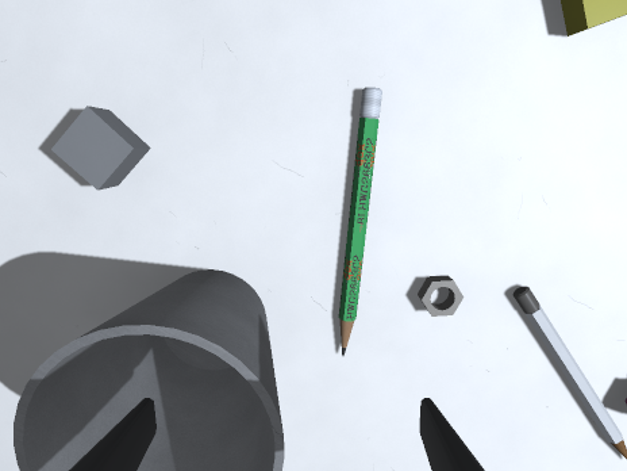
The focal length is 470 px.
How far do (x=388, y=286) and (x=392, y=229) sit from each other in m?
0.031

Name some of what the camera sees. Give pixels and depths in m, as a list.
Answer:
- cube (100,148): 0.212 m
- cup (197,414): 0.220 m
- nut (447,303): 0.252 m
- pencil (358,210): 0.238 m

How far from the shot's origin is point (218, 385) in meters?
0.242

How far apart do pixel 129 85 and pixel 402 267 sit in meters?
0.163

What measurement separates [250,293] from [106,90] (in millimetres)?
120

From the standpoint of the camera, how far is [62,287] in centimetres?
24.9

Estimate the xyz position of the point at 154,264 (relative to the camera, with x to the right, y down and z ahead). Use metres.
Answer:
(-0.083, 0.016, 0.249)

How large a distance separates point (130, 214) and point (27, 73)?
0.259 feet

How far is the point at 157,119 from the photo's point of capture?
236mm

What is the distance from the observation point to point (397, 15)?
0.231 m

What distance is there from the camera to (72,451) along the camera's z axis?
6.49 inches

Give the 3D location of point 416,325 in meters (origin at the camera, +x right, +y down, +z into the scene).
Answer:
(0.057, 0.050, 0.260)

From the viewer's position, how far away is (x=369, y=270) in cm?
25.3

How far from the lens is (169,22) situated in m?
0.228

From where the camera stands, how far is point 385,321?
0.849 feet
